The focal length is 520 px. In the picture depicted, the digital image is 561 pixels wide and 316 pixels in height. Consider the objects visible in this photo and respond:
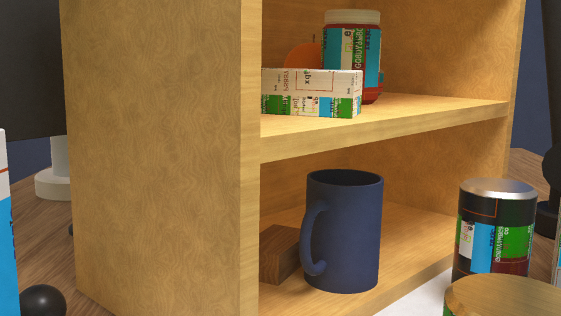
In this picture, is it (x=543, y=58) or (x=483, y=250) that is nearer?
(x=483, y=250)

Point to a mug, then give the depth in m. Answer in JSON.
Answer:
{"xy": [342, 230], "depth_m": 0.474}

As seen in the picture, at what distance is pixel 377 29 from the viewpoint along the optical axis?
1.834 ft

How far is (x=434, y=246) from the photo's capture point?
2.012 ft

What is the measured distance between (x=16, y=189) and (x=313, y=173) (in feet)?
2.01

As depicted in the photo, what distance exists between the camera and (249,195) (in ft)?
1.12

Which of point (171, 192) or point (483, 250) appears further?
point (483, 250)

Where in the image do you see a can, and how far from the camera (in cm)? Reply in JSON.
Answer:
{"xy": [494, 227], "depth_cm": 45.3}

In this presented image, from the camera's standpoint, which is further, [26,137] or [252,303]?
[26,137]

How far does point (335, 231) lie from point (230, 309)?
0.15 m

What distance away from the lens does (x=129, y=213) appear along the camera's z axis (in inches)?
17.04

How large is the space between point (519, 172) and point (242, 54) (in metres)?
0.95

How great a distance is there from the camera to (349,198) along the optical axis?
1.536 feet

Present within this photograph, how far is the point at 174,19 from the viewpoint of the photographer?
0.36 meters

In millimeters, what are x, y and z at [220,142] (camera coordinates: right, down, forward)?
(-39, -10, 341)

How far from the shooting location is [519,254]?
1.499 feet

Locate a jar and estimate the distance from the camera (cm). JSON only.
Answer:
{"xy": [354, 46], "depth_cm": 55.1}

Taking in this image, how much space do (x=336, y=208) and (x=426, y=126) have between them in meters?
0.12

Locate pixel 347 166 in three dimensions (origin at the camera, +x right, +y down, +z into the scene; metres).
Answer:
(0.107, 0.014, 0.836)

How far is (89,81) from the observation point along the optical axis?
0.45 m
